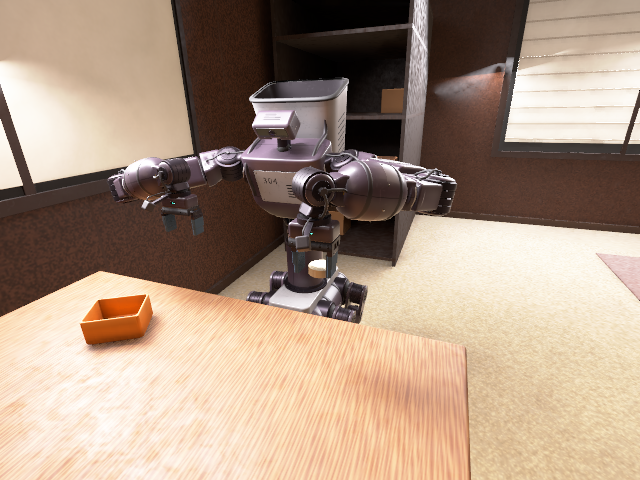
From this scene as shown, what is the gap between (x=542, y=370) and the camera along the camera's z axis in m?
1.824

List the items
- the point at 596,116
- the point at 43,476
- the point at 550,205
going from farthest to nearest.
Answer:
the point at 550,205 > the point at 596,116 > the point at 43,476

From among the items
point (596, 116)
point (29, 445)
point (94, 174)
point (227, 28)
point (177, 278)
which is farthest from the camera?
point (596, 116)

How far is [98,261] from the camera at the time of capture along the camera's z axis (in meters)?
1.704

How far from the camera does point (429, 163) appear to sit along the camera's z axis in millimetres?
4218

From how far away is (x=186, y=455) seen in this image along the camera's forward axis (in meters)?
0.592

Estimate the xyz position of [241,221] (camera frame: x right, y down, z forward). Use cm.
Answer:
(-66.9, -15.8, 287.0)

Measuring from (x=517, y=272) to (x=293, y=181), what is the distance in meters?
2.863

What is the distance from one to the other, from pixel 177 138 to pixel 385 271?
1919 millimetres

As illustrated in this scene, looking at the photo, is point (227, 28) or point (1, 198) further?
point (227, 28)

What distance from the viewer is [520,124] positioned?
12.101ft

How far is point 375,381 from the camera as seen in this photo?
2.441ft

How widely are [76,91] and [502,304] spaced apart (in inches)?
109.96

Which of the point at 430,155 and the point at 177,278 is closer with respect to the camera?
the point at 177,278

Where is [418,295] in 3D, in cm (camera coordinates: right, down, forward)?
(75.1, 42.3, 256.6)

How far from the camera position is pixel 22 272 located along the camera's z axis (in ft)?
4.584

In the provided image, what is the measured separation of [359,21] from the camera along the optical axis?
3.629m

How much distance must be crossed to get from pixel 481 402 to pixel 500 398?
0.106 metres

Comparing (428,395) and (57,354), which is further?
(57,354)

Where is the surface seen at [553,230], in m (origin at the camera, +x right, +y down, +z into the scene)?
(2.657, -0.108, 3.831)

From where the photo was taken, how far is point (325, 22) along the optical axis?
3.608 meters

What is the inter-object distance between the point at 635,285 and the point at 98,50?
383.0 cm

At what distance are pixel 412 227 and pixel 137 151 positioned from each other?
120.15 inches
